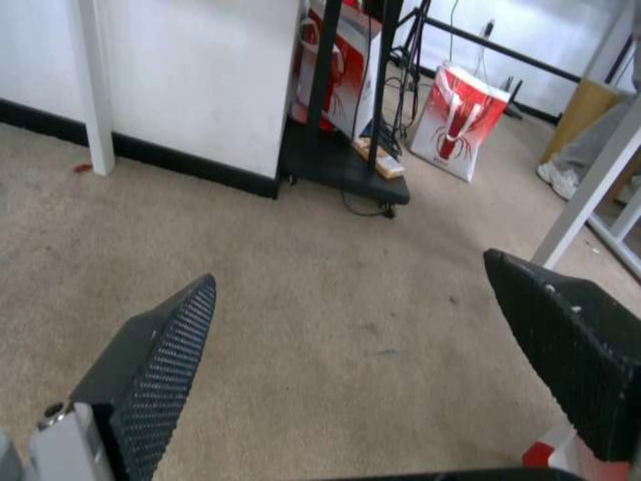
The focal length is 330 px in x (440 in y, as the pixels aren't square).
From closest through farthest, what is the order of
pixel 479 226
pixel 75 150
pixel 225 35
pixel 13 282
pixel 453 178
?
pixel 13 282, pixel 225 35, pixel 75 150, pixel 479 226, pixel 453 178

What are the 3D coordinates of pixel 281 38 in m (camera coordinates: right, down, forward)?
(-0.091, -0.359, 0.739)

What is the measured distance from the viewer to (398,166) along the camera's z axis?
3.500ft

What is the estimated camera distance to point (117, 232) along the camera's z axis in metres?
0.70

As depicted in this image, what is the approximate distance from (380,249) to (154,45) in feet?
2.23

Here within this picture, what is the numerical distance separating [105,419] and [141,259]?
0.68 meters

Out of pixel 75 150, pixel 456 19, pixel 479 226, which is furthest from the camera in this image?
pixel 456 19

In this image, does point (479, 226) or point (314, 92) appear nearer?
point (314, 92)

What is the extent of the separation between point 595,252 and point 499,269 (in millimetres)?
1594

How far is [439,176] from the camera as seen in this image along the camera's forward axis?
137.3 cm

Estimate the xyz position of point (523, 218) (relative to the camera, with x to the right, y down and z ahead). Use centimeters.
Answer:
(84.1, -8.9, 134.3)

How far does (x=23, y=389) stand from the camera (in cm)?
45.5

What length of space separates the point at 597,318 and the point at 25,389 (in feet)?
2.07

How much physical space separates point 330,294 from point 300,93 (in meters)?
0.60

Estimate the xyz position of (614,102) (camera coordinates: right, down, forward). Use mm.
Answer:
(1488, -553, 1638)

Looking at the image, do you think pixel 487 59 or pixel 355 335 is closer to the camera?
pixel 355 335

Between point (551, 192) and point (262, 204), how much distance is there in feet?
5.16

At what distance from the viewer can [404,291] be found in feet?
2.71

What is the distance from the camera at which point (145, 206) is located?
0.77m

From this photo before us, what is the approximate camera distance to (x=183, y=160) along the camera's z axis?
0.87 metres

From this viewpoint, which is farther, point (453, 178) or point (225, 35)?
point (453, 178)

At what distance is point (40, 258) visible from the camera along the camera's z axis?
1.989 ft

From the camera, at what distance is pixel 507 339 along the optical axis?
81.6 centimetres
